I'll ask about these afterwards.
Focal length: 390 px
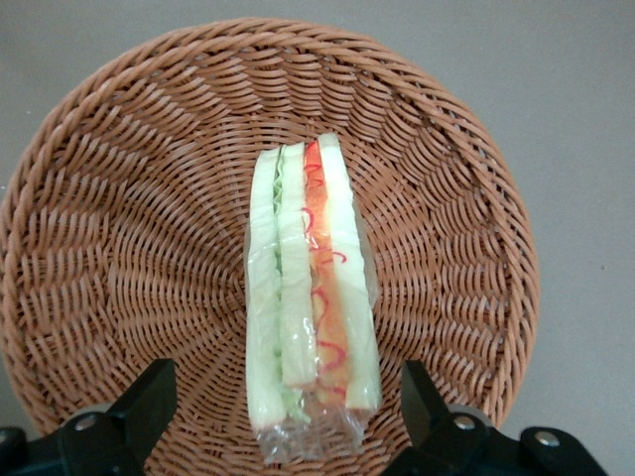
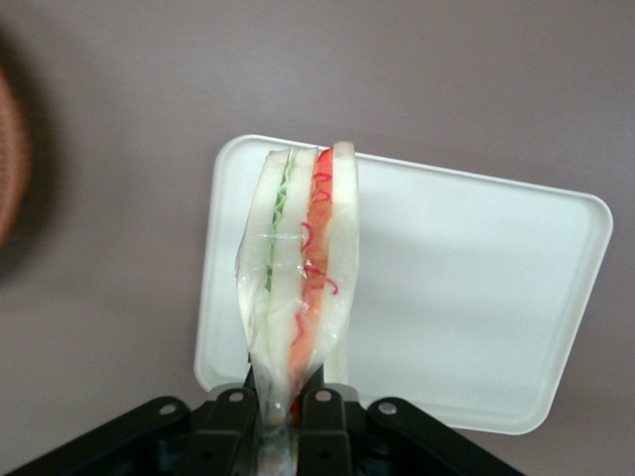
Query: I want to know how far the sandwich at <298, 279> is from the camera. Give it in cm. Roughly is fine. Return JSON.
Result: {"result_cm": 14}
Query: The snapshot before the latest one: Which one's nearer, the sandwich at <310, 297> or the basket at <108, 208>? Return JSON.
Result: {"result": "sandwich"}
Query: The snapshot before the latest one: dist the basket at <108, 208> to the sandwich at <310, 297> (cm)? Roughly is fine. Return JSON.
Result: {"result_cm": 16}
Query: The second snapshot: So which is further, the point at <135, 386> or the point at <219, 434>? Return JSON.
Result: {"result": "point at <135, 386>"}
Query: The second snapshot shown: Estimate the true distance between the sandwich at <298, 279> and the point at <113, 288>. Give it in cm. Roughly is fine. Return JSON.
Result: {"result_cm": 31}
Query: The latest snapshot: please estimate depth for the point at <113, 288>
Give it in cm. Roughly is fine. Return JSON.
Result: {"result_cm": 38}
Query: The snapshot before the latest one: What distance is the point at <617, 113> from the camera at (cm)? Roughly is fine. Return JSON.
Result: {"result_cm": 25}
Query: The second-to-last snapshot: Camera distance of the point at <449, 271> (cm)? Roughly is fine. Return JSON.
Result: {"result_cm": 24}
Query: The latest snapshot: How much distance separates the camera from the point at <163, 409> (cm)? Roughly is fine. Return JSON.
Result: {"result_cm": 11}
